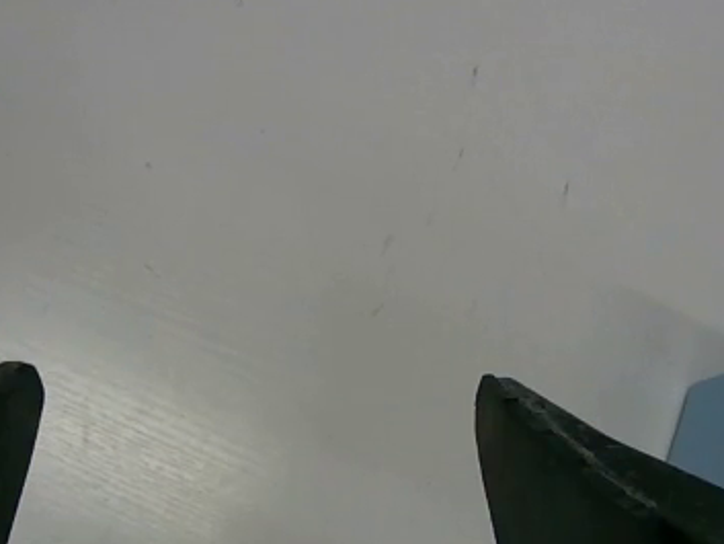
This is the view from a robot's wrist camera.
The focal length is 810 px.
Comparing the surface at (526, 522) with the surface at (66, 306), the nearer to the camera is the surface at (526, 522).
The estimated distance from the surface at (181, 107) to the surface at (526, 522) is 35.2 cm.
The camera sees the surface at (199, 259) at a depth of 40.2 cm.
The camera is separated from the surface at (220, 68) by 43.8 cm.
